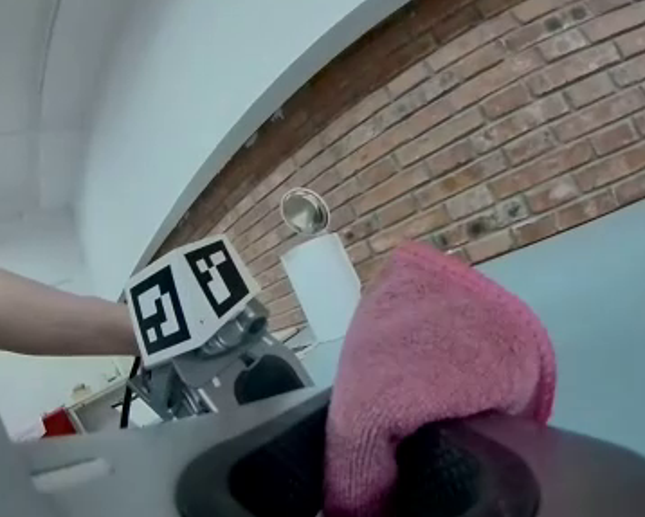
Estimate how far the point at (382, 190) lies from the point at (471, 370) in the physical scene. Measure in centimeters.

66.7 centimeters

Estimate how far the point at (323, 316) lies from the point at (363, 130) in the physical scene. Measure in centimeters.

49.3 centimeters

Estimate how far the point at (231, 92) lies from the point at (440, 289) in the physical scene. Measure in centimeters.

92.6 centimeters

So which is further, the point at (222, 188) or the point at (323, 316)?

the point at (222, 188)

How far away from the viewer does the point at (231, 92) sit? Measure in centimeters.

77.3 centimeters

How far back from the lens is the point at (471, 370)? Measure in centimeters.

7.2 centimeters

